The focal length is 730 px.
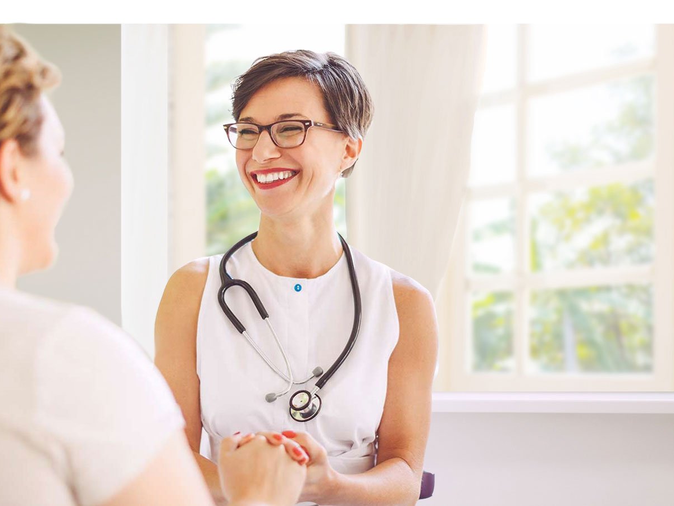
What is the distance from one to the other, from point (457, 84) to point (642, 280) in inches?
58.4

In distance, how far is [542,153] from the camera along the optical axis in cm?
357

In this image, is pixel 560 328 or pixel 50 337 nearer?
pixel 50 337

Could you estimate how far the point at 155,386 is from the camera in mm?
583

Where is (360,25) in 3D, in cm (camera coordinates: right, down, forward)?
(8, -80, 255)

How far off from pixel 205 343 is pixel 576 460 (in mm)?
1420

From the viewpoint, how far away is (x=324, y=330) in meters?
1.45

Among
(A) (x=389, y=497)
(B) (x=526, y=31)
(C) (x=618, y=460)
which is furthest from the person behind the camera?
(B) (x=526, y=31)

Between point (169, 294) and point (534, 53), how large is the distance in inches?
106

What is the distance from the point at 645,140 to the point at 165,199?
87.0 inches

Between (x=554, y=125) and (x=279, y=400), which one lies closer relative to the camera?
(x=279, y=400)

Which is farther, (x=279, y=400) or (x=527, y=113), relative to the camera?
(x=527, y=113)

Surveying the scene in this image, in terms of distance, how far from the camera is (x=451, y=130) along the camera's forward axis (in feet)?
8.16

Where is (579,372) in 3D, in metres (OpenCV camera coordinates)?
(1.21, 0.59, 3.63)

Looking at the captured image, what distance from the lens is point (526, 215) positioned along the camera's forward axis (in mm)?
3560

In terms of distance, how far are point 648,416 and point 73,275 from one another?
187 cm

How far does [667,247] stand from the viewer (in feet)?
10.6

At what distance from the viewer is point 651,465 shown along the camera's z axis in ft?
7.44

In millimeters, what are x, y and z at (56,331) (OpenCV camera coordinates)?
(-213, 59, 550)

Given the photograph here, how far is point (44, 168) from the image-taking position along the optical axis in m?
0.63

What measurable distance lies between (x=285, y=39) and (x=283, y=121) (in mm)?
2672

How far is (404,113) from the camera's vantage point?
2504mm

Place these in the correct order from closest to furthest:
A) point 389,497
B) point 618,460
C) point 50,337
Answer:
point 50,337, point 389,497, point 618,460
